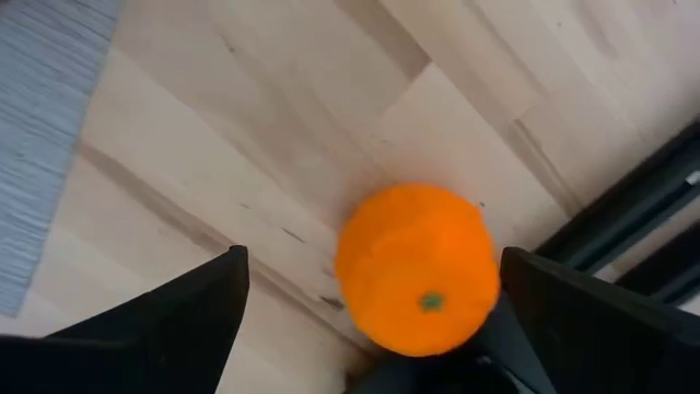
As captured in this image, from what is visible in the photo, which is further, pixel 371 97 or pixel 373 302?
pixel 371 97

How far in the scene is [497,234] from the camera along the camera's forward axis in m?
0.192

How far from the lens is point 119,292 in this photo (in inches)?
7.50

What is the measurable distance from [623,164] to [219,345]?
209 mm

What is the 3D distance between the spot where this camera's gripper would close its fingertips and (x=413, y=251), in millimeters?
33

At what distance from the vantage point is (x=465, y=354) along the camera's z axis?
0.188 m

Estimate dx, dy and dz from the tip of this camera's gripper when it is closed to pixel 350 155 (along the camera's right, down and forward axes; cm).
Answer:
(-0.9, -4.0, 6.4)

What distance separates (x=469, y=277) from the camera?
0.464 feet

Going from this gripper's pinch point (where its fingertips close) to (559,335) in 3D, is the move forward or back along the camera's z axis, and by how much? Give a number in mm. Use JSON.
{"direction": "back", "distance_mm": 27}

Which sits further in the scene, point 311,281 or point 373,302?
point 311,281

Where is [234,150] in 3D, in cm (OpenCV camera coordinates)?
(-5.4, -2.3, 16.9)

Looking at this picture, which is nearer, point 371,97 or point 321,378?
point 371,97

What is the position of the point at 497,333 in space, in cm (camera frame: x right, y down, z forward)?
(7.8, 7.0, 18.4)

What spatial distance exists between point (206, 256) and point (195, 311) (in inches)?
4.79

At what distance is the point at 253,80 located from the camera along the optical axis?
159 mm

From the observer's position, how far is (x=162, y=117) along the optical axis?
16.2cm

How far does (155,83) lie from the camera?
0.514ft

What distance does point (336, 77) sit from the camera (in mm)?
161

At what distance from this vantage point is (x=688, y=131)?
0.582ft

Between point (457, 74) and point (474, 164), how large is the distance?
0.147 feet

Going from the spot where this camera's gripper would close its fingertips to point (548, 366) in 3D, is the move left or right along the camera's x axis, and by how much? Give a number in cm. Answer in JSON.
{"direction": "right", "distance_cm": 3.9}

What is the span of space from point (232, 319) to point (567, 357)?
0.267 feet

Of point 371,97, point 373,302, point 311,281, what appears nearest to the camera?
point 373,302

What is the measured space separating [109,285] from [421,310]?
6.48 inches

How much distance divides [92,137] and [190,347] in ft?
0.456

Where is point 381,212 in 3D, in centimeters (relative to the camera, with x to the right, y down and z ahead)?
(1.5, 0.6, 15.9)

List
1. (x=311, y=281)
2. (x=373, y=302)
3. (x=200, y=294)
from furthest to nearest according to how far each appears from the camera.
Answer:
(x=311, y=281) → (x=373, y=302) → (x=200, y=294)
